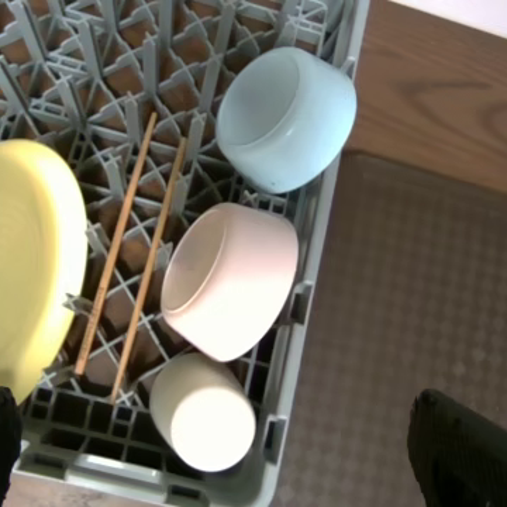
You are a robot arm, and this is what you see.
depth from camera for the white bowl near column 288, row 103
Answer in millimetres. Just the number.
329
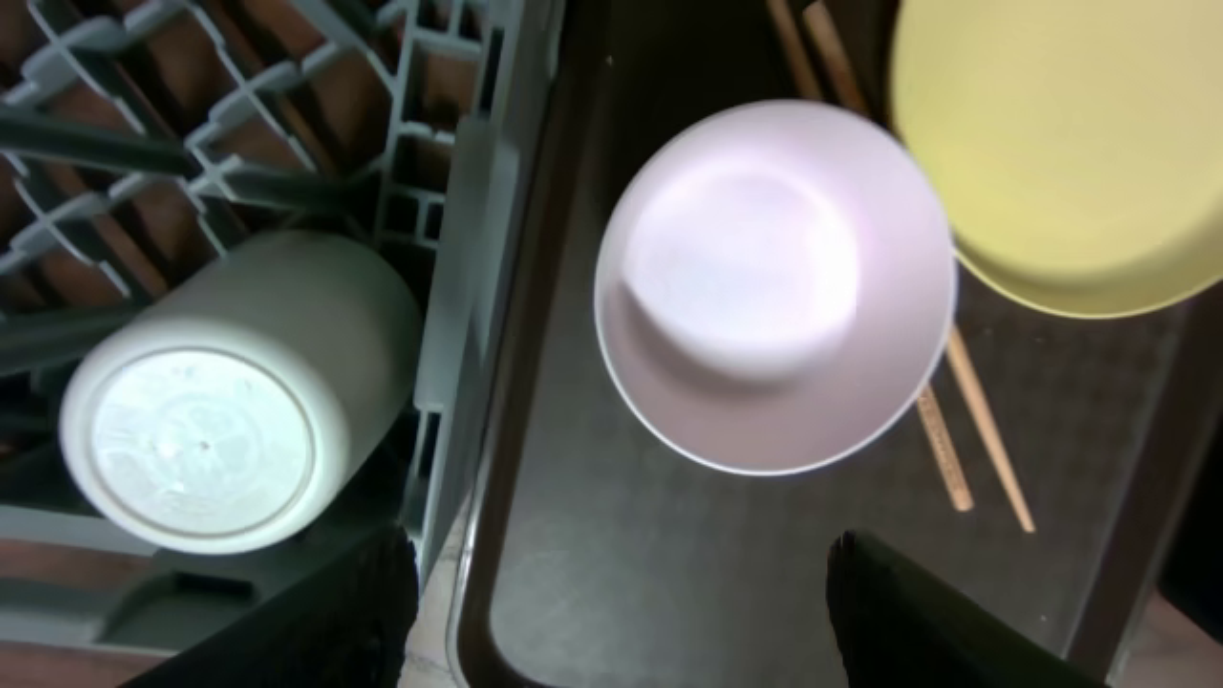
depth from camera for the white bowl near column 774, row 276
Answer in millimetres. Just the number.
243
